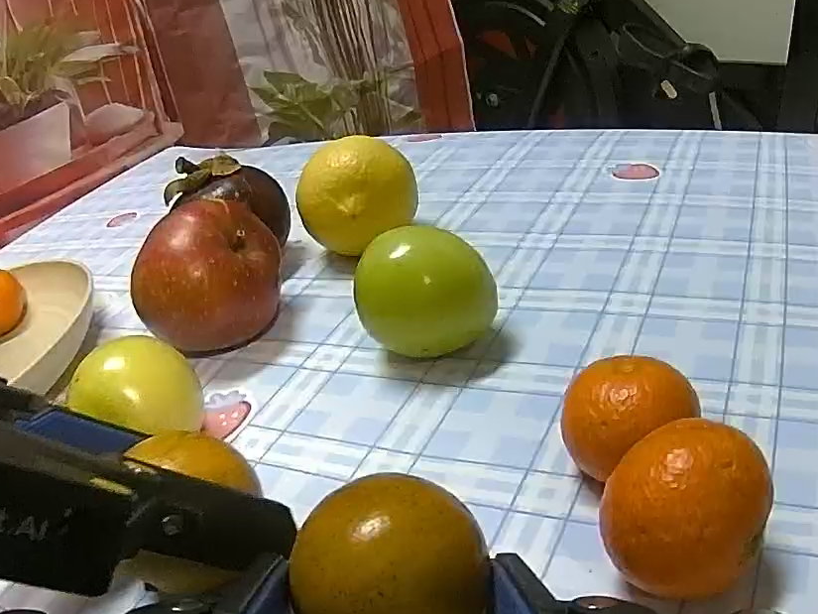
Operator: How far is the red apple at pixel x=204, y=278 from where the picture was taken in m? Answer in JSON.
Robot: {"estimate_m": 0.277}
Operator: For my lab report, what is the width of the red apple at pixel x=204, y=278 in m? Answer in JSON.
Robot: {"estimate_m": 0.060}
